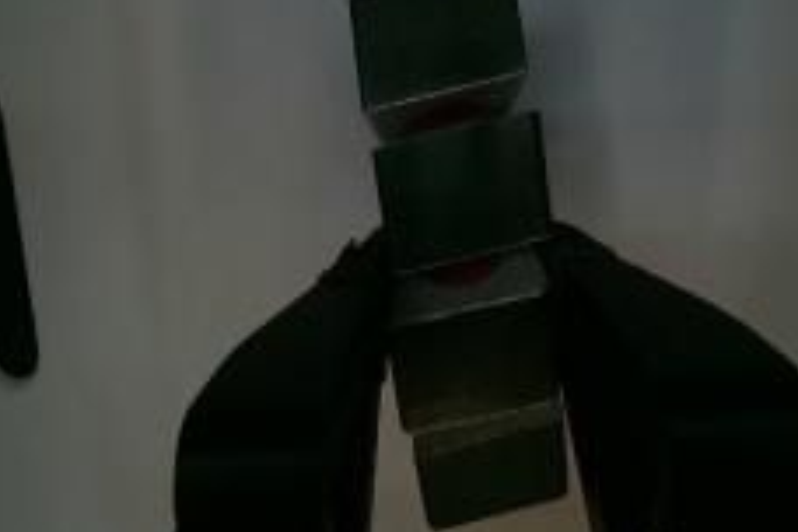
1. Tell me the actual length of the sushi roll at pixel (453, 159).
3.2 centimeters.
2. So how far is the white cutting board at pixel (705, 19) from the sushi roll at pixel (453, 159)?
8.9 centimeters.
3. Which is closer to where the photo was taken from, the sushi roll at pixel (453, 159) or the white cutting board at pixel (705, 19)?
The sushi roll.
